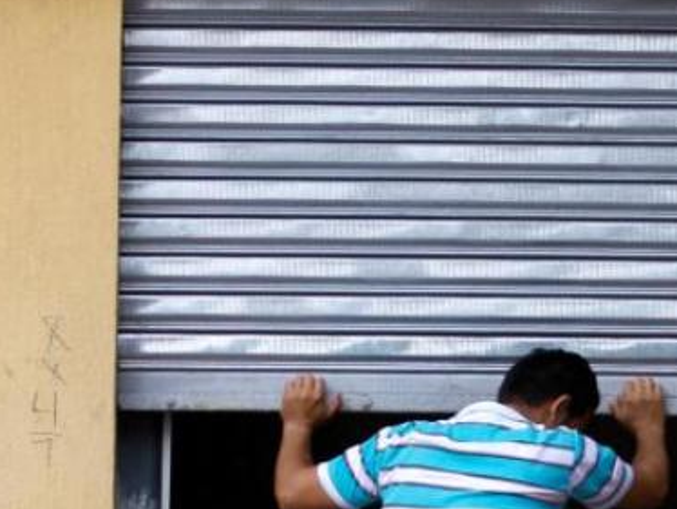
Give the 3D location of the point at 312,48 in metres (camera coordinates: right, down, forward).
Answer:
(-0.07, -0.55, 6.00)

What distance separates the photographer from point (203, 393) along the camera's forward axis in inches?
231

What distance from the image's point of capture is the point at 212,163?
5.96m

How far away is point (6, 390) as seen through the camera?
581cm

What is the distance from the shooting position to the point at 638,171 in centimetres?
596

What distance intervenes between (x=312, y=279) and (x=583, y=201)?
75cm

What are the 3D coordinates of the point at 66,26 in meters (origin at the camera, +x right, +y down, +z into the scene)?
(-0.71, -0.60, 5.90)

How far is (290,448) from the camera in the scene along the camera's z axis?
5.69 meters

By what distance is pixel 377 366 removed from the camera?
5900mm

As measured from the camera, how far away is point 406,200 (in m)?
5.95

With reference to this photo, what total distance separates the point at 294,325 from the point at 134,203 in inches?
20.9

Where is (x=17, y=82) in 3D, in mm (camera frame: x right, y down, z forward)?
(-839, -449, 5882)

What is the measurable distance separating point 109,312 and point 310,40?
91 cm

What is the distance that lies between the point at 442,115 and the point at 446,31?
0.23m

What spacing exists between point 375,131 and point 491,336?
63cm

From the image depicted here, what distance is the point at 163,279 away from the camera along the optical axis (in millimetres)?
5921

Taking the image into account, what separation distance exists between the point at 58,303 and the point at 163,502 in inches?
23.4

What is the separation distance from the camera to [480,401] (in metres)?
5.86
